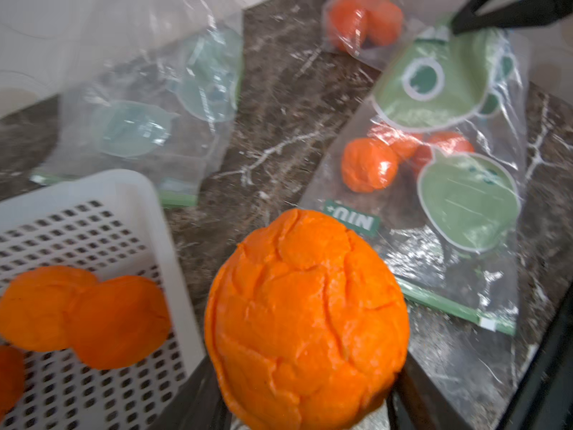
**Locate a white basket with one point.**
<77, 186>

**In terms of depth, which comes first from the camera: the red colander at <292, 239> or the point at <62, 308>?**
I don't see the red colander anywhere in the frame.

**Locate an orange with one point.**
<308, 316>

